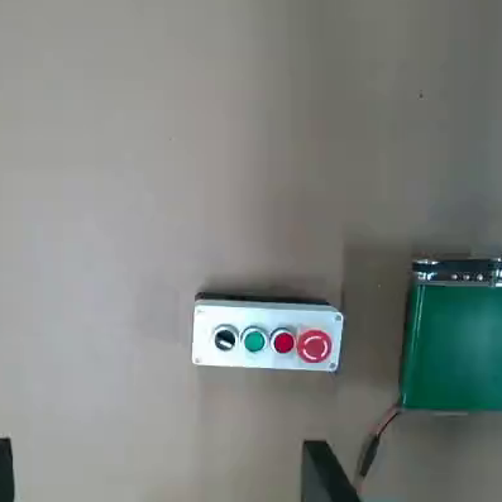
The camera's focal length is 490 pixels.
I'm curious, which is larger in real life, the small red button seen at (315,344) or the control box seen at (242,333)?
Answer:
the control box
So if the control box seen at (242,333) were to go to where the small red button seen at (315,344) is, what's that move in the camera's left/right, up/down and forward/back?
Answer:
right: 80 millimetres, then down: 12 millimetres, then back: 12 millimetres
